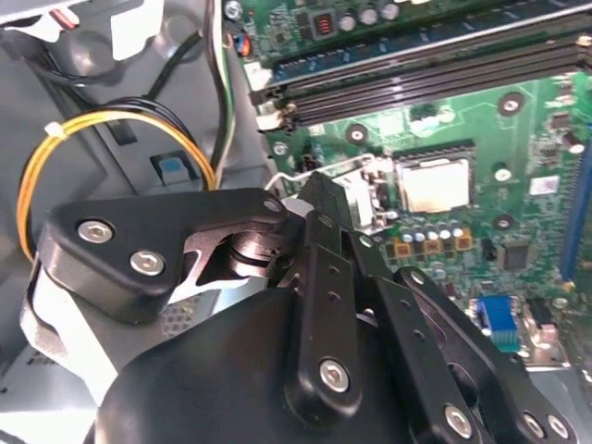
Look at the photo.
**Pixel (438, 249) — depth? [centimetres] Roughly is fine. Just the number.**
23

**Is the gap between the camera and pixel (118, 423) smaller than 4 centimetres? (Y/N)**
N

**Camera distance of pixel (43, 321)? [centimetres] Roughly is fine. Just the number.**
8

**Which object lies further away from the lens, pixel (568, 99) or pixel (154, 157)?**
pixel (154, 157)

**Work out how far pixel (130, 349) is from the camera's viewpoint. [centimetres] Roughly is fine. Just the number.**
7

